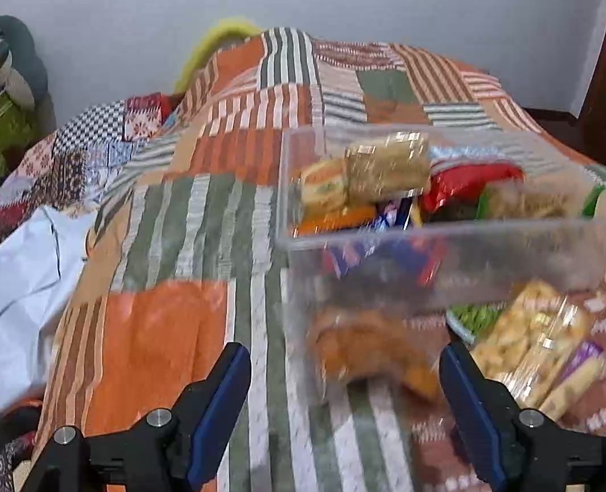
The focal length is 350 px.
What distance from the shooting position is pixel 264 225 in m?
0.292

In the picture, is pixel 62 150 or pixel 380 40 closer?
pixel 62 150

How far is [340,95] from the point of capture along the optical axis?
53.9 centimetres

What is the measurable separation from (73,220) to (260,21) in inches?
44.88

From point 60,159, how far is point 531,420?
1034mm

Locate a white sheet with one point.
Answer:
[3, 300]

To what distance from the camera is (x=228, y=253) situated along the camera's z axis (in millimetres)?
277

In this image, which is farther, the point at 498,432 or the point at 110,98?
the point at 110,98

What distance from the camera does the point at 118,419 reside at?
0.189 m

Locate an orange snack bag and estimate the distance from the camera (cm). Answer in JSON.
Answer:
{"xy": [374, 346], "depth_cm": 15.9}

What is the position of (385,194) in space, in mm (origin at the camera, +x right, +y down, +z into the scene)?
(51, -33, 213)

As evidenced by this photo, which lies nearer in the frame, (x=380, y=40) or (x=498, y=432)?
(x=498, y=432)

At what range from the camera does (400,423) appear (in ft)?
0.551

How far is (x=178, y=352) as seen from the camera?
221 millimetres

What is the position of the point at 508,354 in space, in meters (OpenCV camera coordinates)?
(0.095, 0.051, 0.137)

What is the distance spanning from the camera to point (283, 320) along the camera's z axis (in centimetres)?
23.5

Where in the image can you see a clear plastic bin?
(460, 260)

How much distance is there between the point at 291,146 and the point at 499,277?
0.187 metres

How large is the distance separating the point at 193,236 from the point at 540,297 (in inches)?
10.10

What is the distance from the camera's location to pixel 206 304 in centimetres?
25.1
